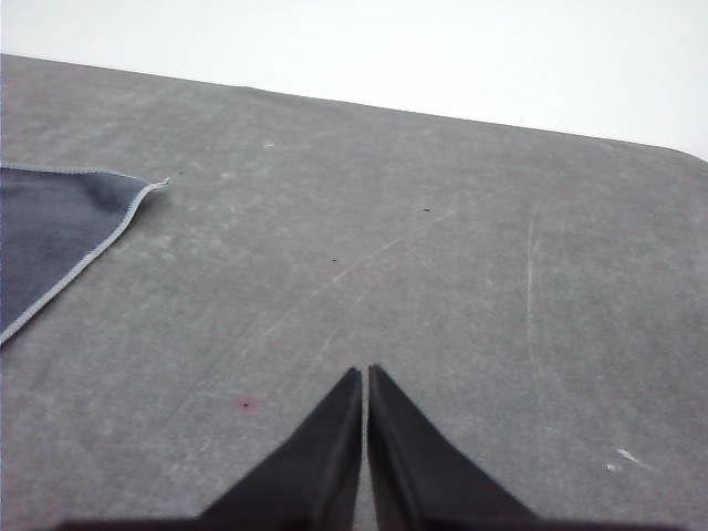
(1) Please report the distance between the lens and the point at (249,271). Answer in a sentence.
Solution: In camera coordinates, the point at (249,271) has a depth of 34.5 cm.
(2) please estimate depth for the point at (154,170)
Tell me briefly.
Solution: The scene depth at the point at (154,170) is 45.6 cm.
(3) Please determine how far apart the point at (500,361) and the point at (538,225) are. Answer in a sentence.
Solution: Between the point at (500,361) and the point at (538,225), the distance is 19.7 cm.
(4) Camera-to-point at (500,361) range? Tell me briefly.
Solution: The scene depth at the point at (500,361) is 29.8 cm.
(5) Find the depth of the point at (215,340). Answer in a sentence.
Solution: The camera is separated from the point at (215,340) by 28.7 cm.
(6) Depth reading at the point at (540,101)? Answer in a sentence.
Solution: The distance between the lens and the point at (540,101) is 67.5 cm.
(7) Where along the depth axis is the point at (538,225), counting from the camera? Answer in a sentence.
Solution: The camera is separated from the point at (538,225) by 45.4 cm.
(8) How far are the point at (154,170) and the point at (249,271) from each other? Answer in a sentence.
Solution: A straight line from the point at (154,170) to the point at (249,271) would be 18.1 cm long.
